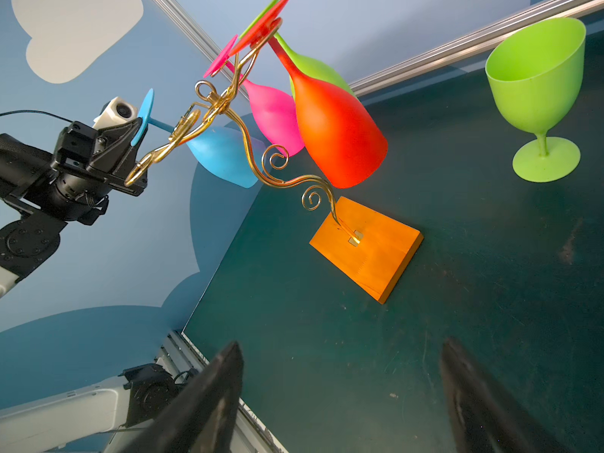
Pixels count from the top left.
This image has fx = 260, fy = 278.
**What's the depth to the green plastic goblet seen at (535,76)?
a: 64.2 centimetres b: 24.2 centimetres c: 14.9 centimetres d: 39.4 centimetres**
b

